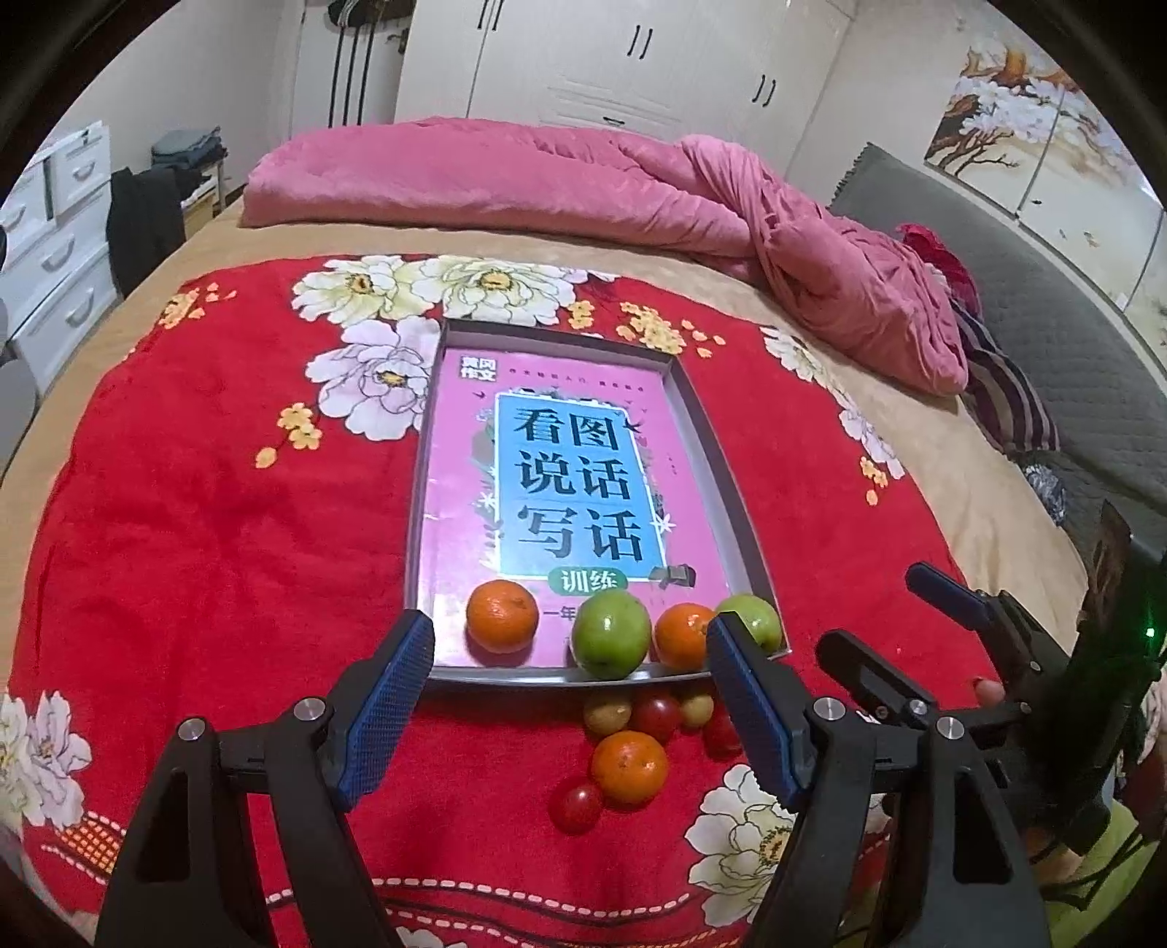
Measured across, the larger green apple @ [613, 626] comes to 4.1 centimetres.
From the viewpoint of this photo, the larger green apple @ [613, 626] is 22.6 centimetres away.
